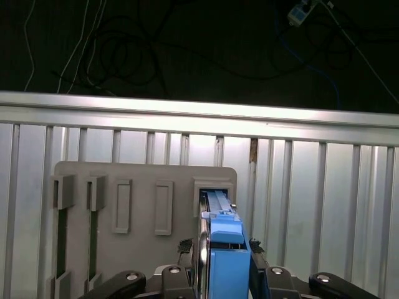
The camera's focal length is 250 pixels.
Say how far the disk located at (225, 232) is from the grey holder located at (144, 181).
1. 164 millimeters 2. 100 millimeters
1.
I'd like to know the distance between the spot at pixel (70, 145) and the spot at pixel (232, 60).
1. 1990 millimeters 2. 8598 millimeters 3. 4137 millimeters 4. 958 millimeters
4.
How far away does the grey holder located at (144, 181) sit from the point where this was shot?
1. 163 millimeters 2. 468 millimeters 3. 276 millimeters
3.
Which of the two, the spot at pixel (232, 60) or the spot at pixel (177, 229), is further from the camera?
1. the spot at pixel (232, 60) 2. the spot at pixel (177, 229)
1.
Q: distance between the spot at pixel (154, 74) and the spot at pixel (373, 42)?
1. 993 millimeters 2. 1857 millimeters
1.
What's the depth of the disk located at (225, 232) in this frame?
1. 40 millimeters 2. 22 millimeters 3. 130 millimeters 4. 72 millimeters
3.
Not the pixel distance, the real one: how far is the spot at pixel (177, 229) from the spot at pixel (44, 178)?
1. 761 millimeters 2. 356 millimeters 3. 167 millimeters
3.
